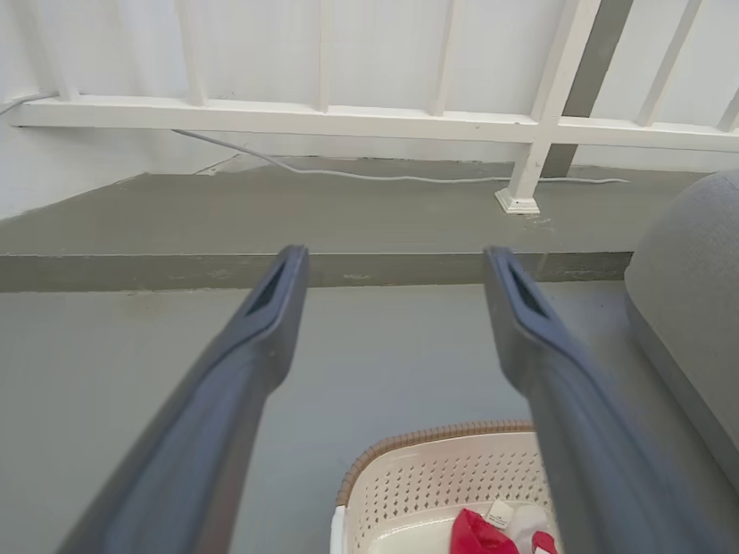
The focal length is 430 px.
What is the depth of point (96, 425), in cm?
52.8
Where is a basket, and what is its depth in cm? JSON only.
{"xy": [437, 471], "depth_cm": 45.0}
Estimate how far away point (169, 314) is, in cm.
67.6
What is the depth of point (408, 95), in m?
0.97
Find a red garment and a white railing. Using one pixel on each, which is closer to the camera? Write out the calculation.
Red garment: at (485, 542), depth ≈ 45.4 cm
White railing: at (199, 112), depth ≈ 67.7 cm
Depths: 45.4 < 67.7
Answer: red garment
